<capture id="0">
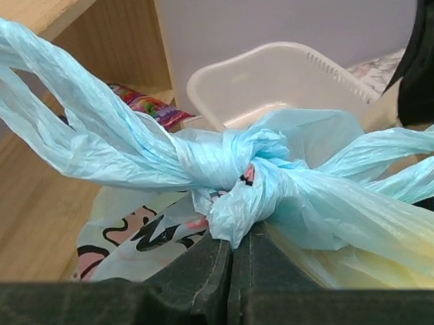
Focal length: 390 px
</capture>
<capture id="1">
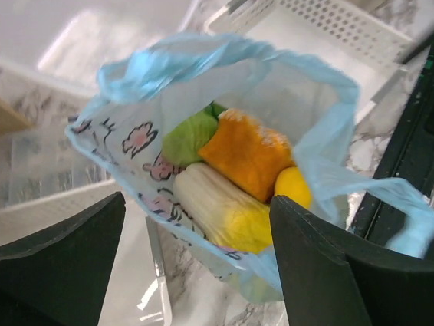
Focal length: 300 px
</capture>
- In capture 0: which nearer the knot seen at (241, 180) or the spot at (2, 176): the knot seen at (241, 180)
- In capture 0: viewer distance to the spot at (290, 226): 0.14m
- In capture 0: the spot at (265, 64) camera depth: 0.84m
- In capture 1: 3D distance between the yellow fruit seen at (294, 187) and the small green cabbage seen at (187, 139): 0.16m
